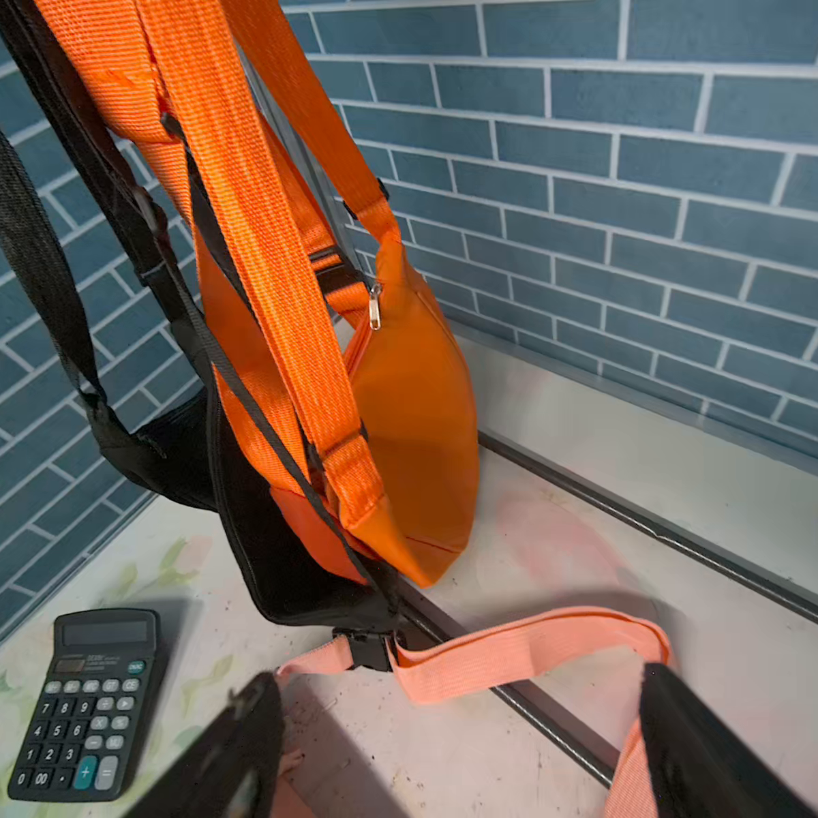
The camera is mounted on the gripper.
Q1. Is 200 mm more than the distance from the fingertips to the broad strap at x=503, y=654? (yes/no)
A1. no

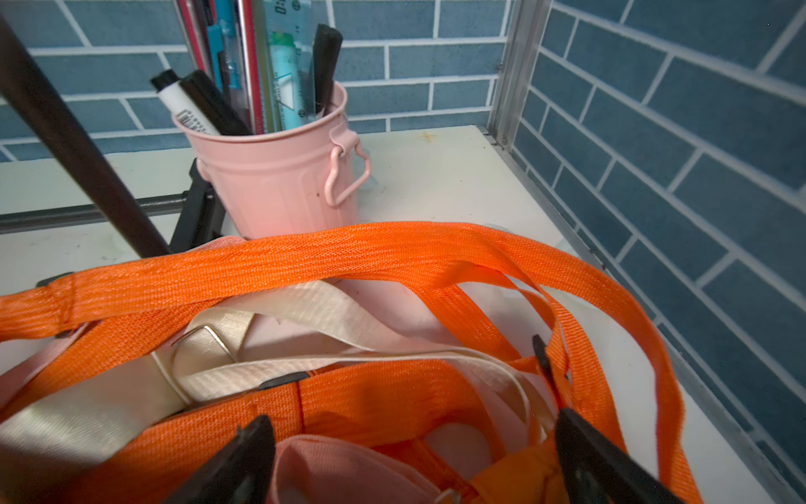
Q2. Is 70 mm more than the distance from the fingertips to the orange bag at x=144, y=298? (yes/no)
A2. no

